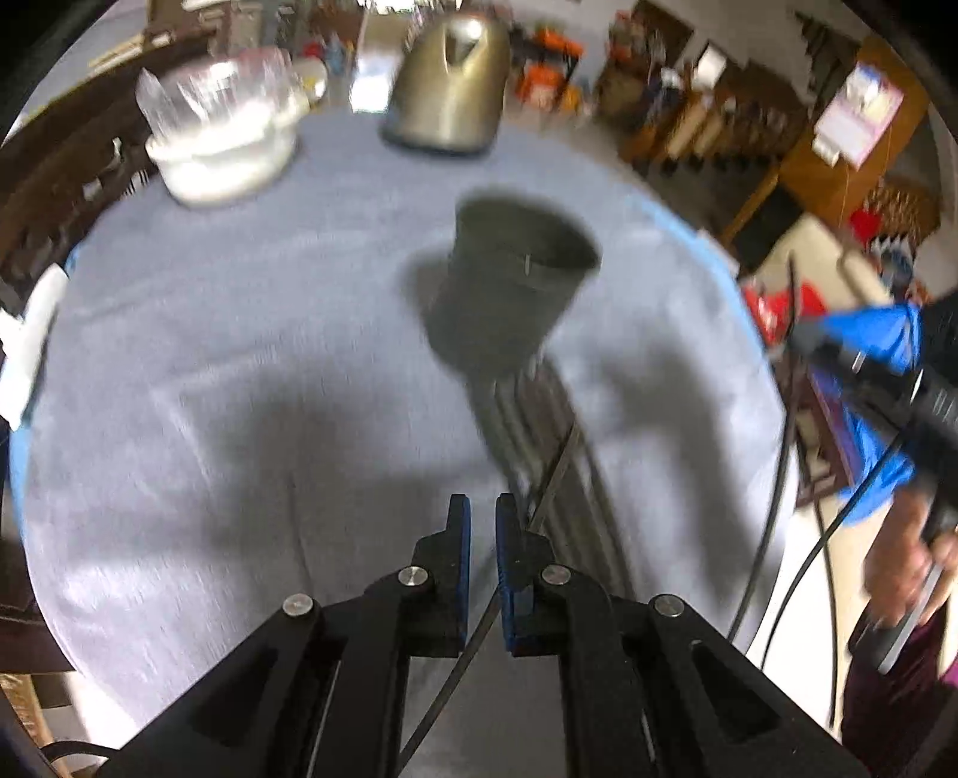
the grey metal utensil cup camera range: 0.196 m
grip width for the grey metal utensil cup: 0.068 m
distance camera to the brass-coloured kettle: 0.324 m
